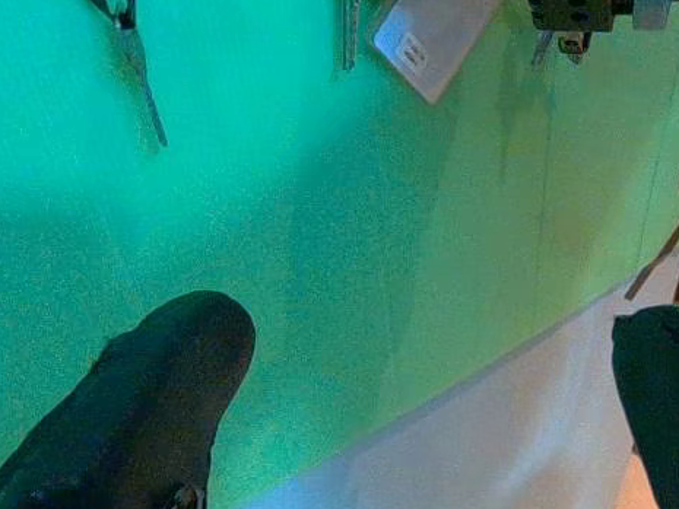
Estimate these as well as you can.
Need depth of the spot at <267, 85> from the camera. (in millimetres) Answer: About 239 mm from the camera.
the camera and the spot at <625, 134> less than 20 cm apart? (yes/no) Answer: no
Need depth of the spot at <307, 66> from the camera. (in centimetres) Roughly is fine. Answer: Somewhere near 24 cm.
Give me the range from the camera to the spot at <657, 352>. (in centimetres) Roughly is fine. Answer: That's 8 cm.
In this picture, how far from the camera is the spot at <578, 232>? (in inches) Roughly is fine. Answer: Its depth is about 16 in.
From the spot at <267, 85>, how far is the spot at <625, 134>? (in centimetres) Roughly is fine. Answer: Somewhere around 25 cm.
